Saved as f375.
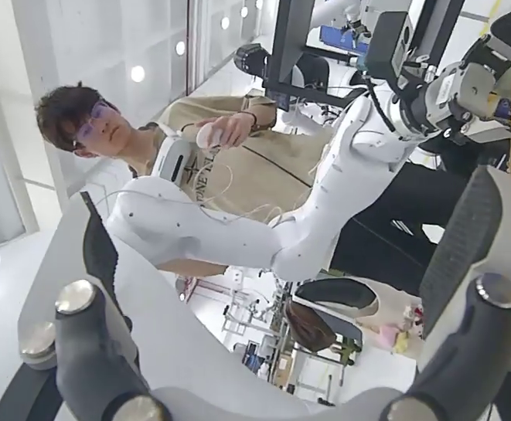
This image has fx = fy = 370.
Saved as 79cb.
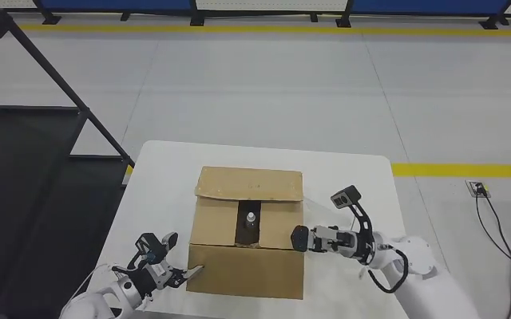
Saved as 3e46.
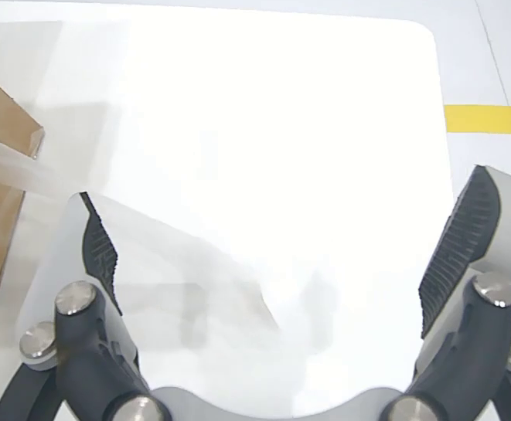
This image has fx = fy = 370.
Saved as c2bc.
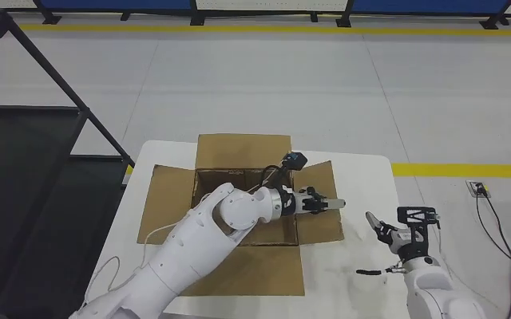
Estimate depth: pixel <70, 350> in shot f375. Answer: ~3.1 inches
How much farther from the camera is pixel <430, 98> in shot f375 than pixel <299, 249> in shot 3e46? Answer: 2.9 inches
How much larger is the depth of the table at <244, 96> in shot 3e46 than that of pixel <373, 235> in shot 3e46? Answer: ~2.1 inches
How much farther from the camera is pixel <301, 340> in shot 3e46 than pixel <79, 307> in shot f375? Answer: 8.6 inches
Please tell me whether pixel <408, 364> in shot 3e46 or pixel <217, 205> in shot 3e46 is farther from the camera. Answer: pixel <217, 205> in shot 3e46
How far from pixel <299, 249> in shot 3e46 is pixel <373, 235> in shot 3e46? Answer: ~2.6 inches
